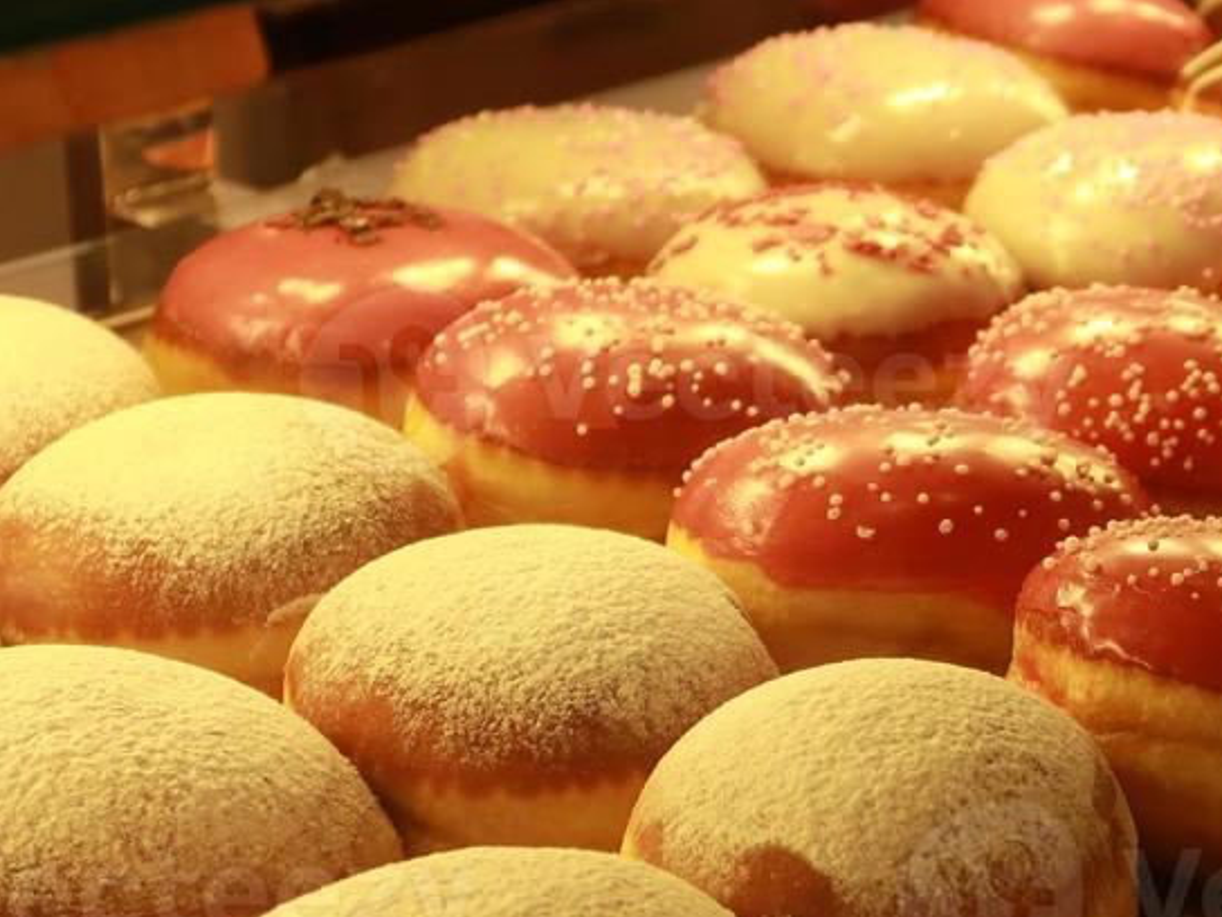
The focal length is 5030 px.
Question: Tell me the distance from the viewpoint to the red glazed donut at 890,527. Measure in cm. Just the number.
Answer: 86.9

